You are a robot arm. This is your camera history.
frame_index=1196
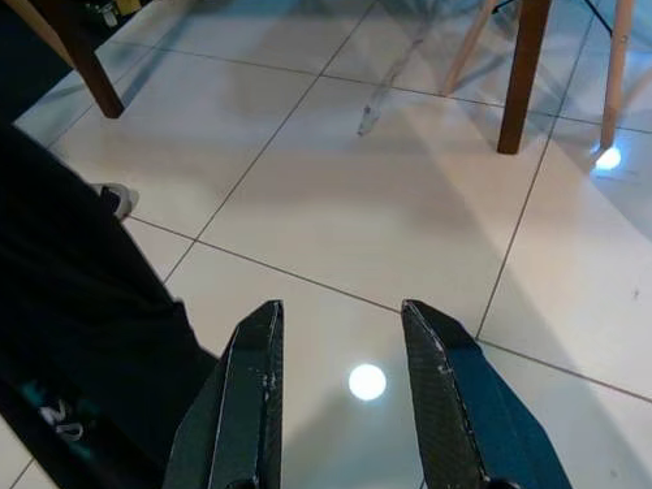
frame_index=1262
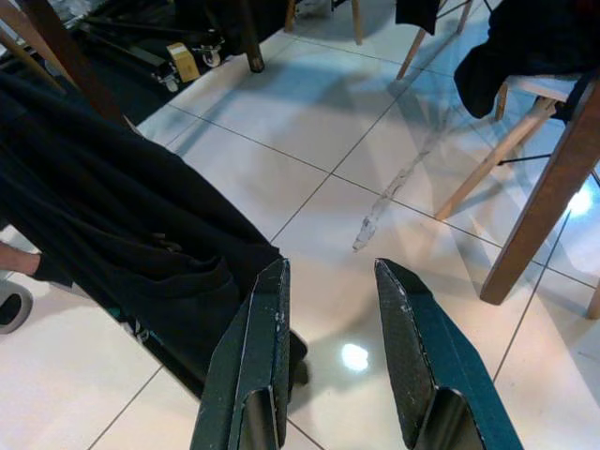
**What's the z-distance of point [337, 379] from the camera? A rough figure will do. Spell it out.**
Seventy-five centimetres

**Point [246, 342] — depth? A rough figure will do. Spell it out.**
Eight centimetres

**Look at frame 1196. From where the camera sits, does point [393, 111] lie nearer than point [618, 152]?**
No

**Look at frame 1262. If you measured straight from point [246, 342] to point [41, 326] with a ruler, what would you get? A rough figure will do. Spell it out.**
One hundred seven centimetres

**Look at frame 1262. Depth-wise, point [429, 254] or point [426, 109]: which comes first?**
Point [429, 254]

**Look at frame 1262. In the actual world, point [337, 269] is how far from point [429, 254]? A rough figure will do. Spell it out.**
Twenty-two centimetres

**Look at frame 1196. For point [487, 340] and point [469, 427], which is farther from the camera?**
Point [487, 340]

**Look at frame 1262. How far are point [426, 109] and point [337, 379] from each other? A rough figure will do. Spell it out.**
Eighty-four centimetres

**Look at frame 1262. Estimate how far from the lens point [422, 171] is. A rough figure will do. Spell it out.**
One hundred three centimetres

